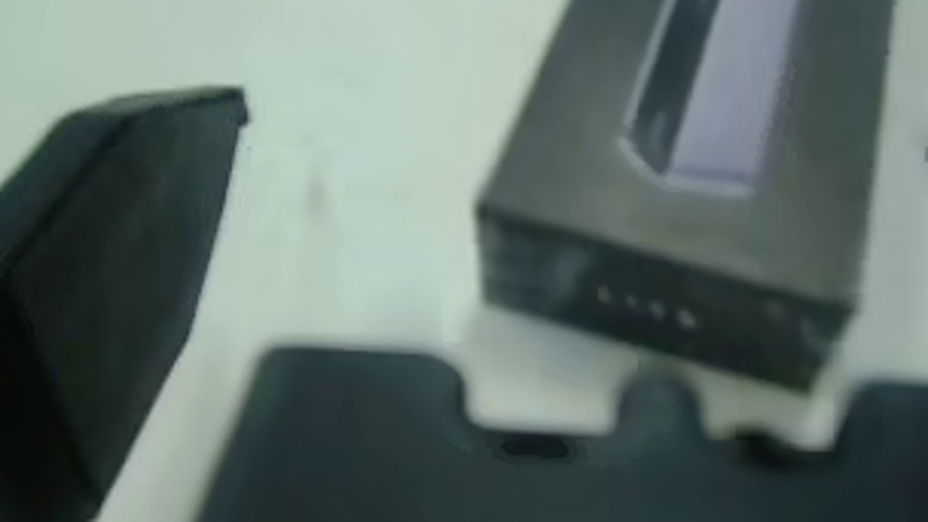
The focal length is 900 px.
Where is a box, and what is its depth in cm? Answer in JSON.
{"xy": [676, 196], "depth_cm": 12.3}
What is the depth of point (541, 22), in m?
0.179
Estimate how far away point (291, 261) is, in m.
0.143
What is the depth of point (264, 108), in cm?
16.2
